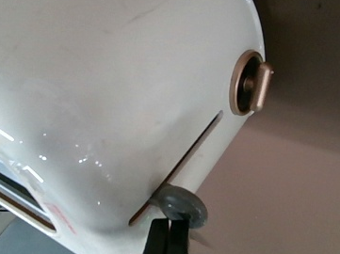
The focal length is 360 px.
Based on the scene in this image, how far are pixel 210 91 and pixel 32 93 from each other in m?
0.085

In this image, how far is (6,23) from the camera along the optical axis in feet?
0.582

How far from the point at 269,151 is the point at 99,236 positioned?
19.1cm

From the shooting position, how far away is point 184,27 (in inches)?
6.85

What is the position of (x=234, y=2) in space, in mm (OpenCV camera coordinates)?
(36, -69, 195)

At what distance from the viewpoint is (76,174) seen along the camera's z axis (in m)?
0.142

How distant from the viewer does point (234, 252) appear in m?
0.497

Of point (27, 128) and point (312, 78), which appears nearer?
point (27, 128)

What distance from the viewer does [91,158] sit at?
0.142 meters

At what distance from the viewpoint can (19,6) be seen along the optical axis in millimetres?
189

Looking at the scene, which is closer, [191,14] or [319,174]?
[191,14]

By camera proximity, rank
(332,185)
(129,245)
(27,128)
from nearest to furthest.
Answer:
(27,128) → (129,245) → (332,185)

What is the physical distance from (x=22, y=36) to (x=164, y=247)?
4.40 inches

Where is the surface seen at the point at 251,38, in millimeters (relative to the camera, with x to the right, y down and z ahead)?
(48, -52, 208)

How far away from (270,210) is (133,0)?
0.904 feet

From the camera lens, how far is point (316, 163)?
0.288m

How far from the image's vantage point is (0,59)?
157mm

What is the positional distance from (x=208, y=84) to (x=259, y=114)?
119mm

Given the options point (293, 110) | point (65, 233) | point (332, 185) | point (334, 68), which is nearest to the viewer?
point (65, 233)

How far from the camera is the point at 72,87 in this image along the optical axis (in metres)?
0.144

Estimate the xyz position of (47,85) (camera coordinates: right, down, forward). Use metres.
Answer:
(-0.048, -0.017, 0.144)

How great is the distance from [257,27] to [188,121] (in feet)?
0.261

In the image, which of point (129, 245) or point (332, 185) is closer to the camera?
point (129, 245)
